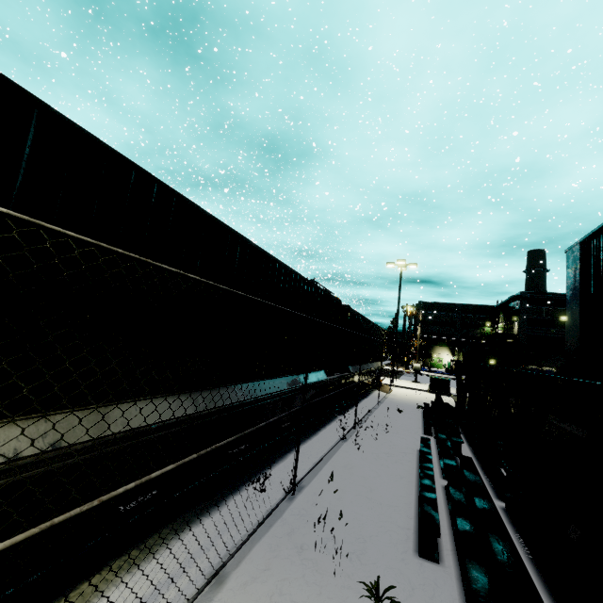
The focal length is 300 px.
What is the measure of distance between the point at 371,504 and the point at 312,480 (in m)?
1.19

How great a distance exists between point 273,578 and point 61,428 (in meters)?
2.80

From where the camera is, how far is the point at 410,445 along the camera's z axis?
29.4 feet

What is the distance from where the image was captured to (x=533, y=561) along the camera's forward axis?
4254 mm

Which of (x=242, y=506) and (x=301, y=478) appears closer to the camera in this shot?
(x=242, y=506)

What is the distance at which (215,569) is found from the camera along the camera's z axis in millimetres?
3332

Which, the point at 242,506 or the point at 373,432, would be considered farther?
the point at 373,432

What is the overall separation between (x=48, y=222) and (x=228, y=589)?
393cm

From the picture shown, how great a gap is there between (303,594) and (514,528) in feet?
13.3

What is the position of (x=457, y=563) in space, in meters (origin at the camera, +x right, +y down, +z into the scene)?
(2.07, 3.48, 4.00)

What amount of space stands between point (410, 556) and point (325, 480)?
217cm

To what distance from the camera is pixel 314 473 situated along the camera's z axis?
6.23 meters

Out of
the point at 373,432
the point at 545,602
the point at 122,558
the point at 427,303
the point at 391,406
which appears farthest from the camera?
the point at 427,303

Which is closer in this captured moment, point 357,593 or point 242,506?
point 357,593

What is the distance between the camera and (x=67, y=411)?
254 centimetres

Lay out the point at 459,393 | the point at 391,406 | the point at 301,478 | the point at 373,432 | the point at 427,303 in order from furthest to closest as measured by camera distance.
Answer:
the point at 427,303 > the point at 391,406 > the point at 459,393 > the point at 373,432 > the point at 301,478

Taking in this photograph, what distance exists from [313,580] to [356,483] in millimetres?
2771

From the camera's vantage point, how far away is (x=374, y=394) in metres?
17.3

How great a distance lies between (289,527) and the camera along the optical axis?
4352 millimetres

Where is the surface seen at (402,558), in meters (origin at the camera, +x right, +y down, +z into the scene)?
(1.34, 3.39, 3.98)

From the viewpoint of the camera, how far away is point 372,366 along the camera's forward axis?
57.5 feet

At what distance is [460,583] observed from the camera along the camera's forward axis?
366cm

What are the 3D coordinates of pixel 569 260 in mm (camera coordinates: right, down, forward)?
(8606, -1316, 9680)
